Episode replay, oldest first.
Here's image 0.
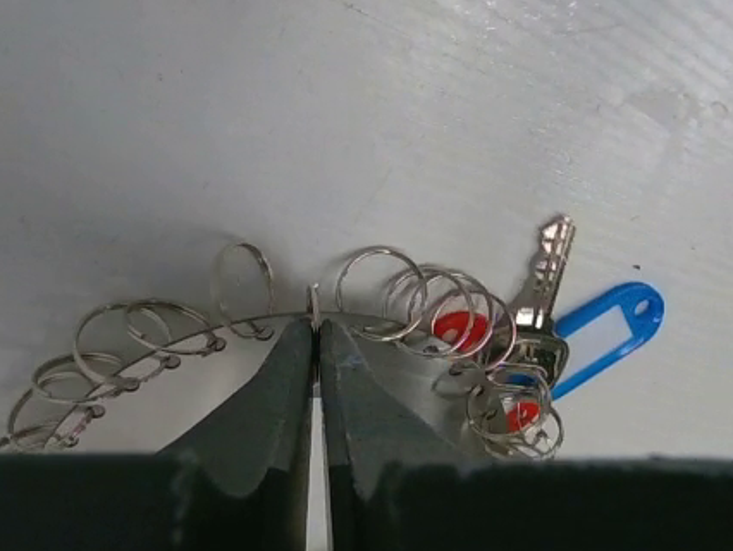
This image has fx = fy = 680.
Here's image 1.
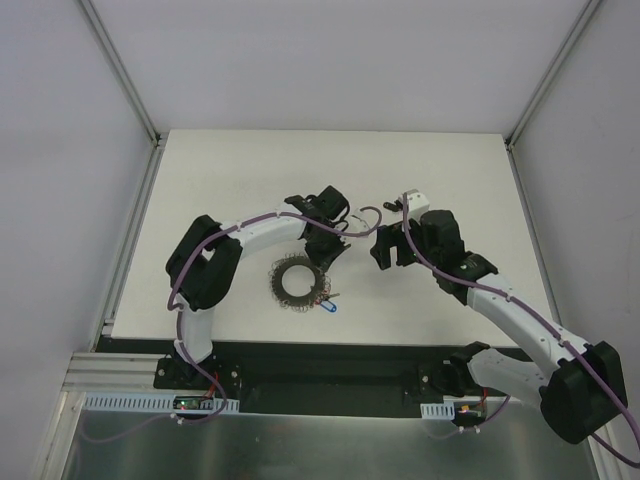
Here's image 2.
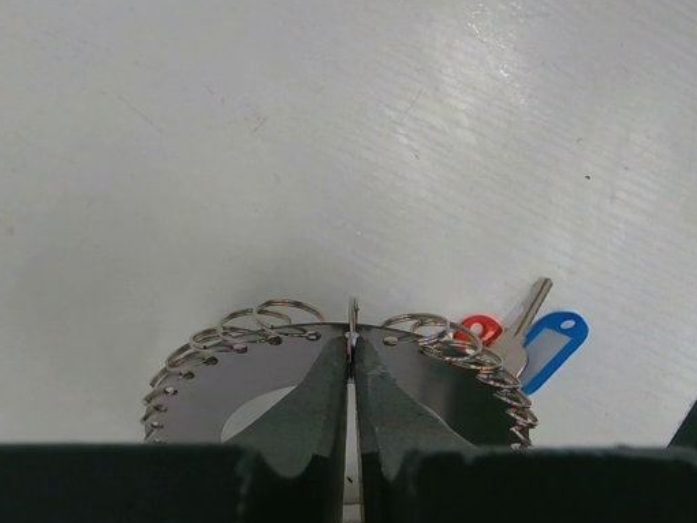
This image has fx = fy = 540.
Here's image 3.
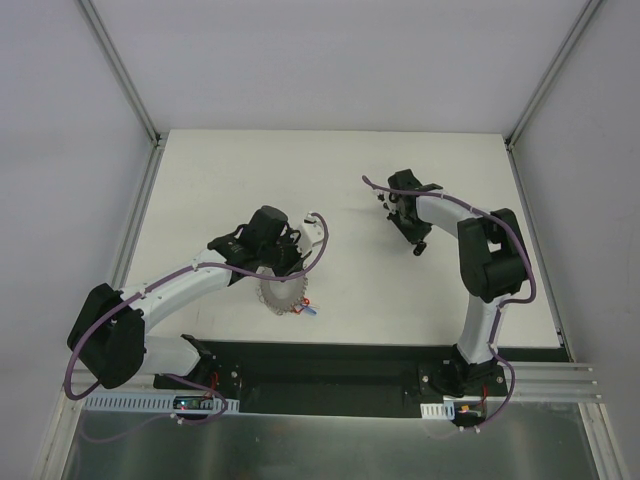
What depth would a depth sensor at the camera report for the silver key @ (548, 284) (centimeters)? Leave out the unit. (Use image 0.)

18.2

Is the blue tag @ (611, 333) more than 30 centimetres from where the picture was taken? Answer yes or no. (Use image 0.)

No.

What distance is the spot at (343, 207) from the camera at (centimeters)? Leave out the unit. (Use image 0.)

15.8

